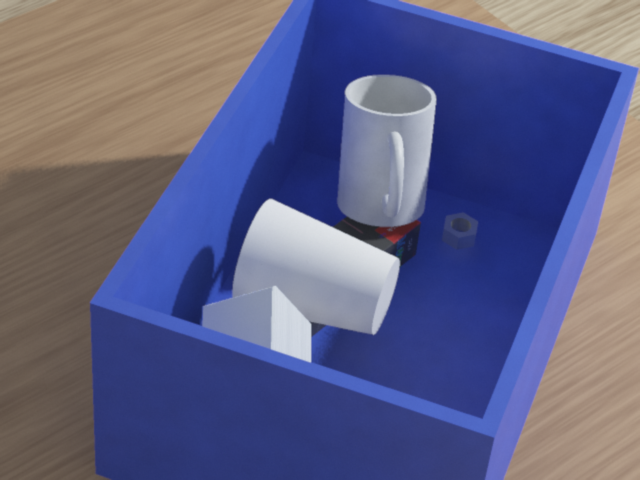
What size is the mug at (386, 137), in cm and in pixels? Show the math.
Real size: about 11.5 cm
Endpoints: (378, 225), (392, 75)
Size in pixels = sqrt((392 - 378)^2 + (225 - 75)^2) = 151 px
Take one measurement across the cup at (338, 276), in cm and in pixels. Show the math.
Real size: about 11.1 cm
Endpoints: (243, 245), (391, 294)
Size in pixels = sqrt((391 - 243)^2 + (294 - 245)^2) = 156 px
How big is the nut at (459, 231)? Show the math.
Real size: about 2.4 cm
Endpoints: (444, 228), (475, 234)
Size in pixels = sqrt((475 - 444)^2 + (234 - 228)^2) = 32 px
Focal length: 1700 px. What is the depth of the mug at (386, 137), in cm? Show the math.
Depth = focal length * real size / size in pixels = 1700 * 11.5 / 151 = 129.5 cm
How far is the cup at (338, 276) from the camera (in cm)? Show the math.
Depth = focal length * real size / size in pixels = 1700 * 11.1 / 156 = 121.0 cm
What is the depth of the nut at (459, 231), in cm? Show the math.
Depth = focal length * real size / size in pixels = 1700 * 2.4 / 32 = 127.5 cm
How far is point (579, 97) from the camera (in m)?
1.27
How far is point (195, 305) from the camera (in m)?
1.23
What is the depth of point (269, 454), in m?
1.07
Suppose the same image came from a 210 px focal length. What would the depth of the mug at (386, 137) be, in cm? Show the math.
Depth = focal length * real size / size in pixels = 210 * 11.5 / 151 = 16.0 cm
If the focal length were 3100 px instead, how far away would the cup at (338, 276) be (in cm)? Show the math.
Depth = focal length * real size / size in pixels = 3100 * 11.1 / 156 = 220.6 cm
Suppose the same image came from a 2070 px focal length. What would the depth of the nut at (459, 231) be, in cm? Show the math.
Depth = focal length * real size / size in pixels = 2070 * 2.4 / 32 = 155.2 cm
